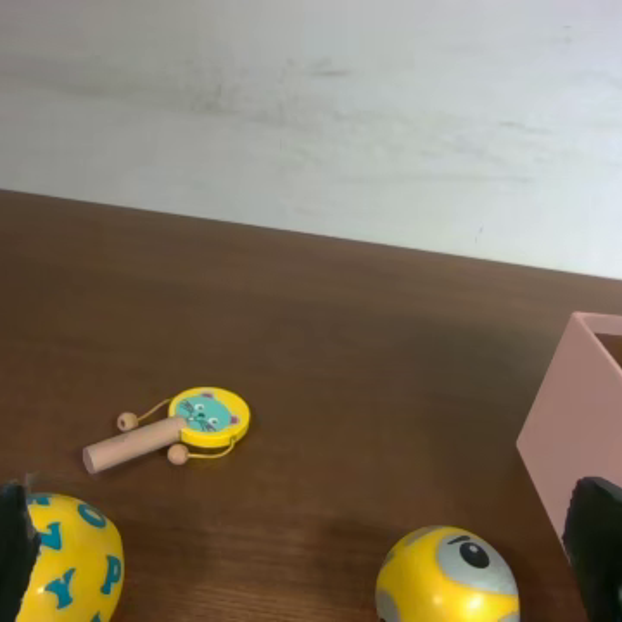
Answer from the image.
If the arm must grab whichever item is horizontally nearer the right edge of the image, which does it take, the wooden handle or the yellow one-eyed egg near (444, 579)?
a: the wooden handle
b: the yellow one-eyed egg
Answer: b: the yellow one-eyed egg
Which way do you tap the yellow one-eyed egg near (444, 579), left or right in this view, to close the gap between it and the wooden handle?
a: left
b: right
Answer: a: left
